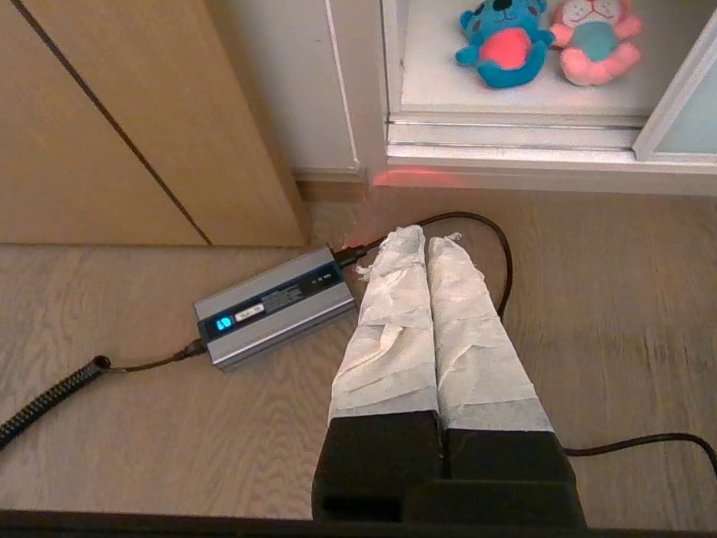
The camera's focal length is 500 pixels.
Question: Is the grey charger box seen at (271,307) small enough across to fit a 8.5 centimetres opening?
Answer: No

Question: How far away from the viewer does the grey charger box seen at (271,307) sit (cm)? Just the number.
Answer: 75

Question: I want to know how far the pink plush toy seen at (595,38) is from the teal-blue plush toy seen at (503,38). [cm] Just the number.
Answer: 14

Question: How long is the grey charger box seen at (271,307) in actual size (cm)? Just the number.
Answer: 23

